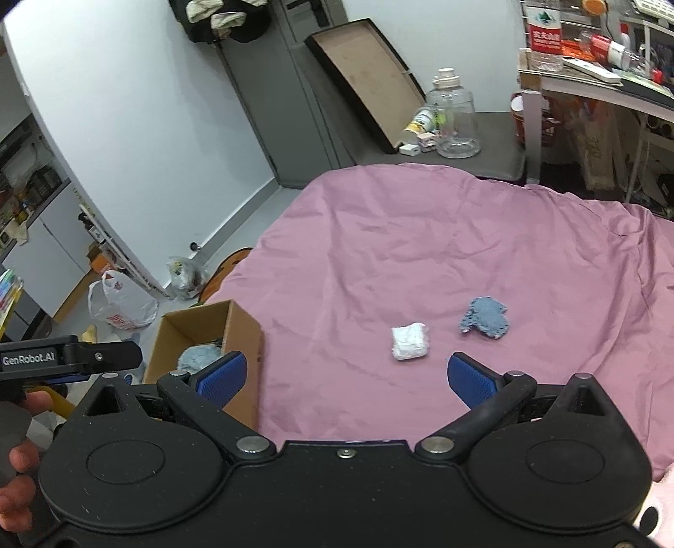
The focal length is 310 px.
What distance separates the spot at (529, 70) from the camera in cm?

Approx. 38.2 centimetres

From the camera, how far is the pink bedsheet seen at (421, 235) in cm?

Approx. 51.8 centimetres

Say the depth of the spot at (278, 20). (in cm)

Approx. 94.3 centimetres

how far away is the spot at (557, 146) from the camera in this shot
(in cm)

Approx. 78.1 centimetres

How far away does the spot at (533, 236) sit from the point where this was shot in cm?

Approx. 43.2 centimetres

Depth of the spot at (527, 393) from the viewer in cm?

Approx. 7.4 centimetres

quick q: the spot at (206, 206) farther from cam than the spot at (273, 158)? Write 1 for yes and 0 for no.

0

